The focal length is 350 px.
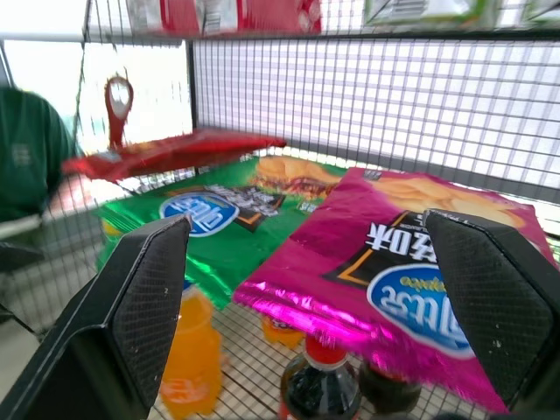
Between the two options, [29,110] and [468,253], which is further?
[29,110]

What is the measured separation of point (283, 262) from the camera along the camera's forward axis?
0.160 metres

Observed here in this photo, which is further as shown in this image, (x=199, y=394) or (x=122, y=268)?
(x=199, y=394)

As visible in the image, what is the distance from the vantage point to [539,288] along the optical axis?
6.2cm

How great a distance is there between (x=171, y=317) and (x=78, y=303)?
0.94 inches

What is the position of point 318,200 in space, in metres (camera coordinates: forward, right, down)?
(0.233, 0.030, -0.006)

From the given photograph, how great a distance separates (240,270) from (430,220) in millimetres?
90

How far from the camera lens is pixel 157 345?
0.073 m

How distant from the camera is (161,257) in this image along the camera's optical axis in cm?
7.9

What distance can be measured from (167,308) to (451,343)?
0.093m

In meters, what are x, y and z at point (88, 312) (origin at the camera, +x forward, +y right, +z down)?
(0.059, -0.032, 0.018)

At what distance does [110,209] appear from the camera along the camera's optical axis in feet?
0.703

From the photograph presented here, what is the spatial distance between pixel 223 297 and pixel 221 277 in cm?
1.0

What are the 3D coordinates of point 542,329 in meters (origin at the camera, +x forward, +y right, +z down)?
(0.060, 0.048, 0.021)

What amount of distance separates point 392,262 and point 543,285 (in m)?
0.093

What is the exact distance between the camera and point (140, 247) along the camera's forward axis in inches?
2.88

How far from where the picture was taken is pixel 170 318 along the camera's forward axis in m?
0.080

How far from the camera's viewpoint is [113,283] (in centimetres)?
6.5

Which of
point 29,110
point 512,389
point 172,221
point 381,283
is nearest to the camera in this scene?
point 512,389

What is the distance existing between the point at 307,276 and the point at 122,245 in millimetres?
91

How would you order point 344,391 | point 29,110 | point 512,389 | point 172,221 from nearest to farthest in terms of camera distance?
1. point 512,389
2. point 172,221
3. point 344,391
4. point 29,110

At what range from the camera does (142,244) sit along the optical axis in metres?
0.074

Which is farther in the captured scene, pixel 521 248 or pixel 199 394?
pixel 199 394
